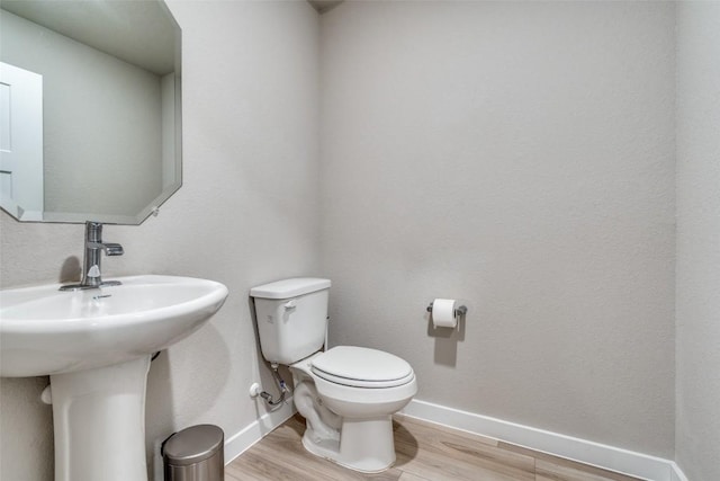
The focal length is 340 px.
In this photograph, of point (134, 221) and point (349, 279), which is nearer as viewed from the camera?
point (134, 221)

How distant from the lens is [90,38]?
3.51 feet

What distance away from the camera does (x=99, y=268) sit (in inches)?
38.2

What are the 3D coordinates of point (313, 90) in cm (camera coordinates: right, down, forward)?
(-27, -88, 202)

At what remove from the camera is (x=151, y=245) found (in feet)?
3.86

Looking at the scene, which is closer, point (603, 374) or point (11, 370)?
point (11, 370)

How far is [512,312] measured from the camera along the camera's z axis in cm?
160

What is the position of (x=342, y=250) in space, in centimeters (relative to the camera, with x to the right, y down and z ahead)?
(-10, 6, 201)

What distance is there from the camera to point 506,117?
159cm

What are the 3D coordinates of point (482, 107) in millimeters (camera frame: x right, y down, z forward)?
(583, -634, 1642)

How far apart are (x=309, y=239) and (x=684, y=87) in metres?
1.74

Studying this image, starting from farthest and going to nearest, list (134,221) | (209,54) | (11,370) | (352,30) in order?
(352,30), (209,54), (134,221), (11,370)

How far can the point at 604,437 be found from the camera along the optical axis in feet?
4.74

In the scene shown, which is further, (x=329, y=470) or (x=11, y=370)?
(x=329, y=470)

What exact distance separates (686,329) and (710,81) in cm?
84

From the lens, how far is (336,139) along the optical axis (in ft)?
6.63

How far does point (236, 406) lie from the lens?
151cm

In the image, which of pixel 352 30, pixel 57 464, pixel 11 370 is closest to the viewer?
pixel 11 370

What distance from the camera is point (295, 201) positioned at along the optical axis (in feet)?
6.14

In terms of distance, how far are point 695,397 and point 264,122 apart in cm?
202

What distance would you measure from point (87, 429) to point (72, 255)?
0.48 meters

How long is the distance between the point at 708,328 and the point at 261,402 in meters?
1.75

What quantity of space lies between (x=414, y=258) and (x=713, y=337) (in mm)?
1117
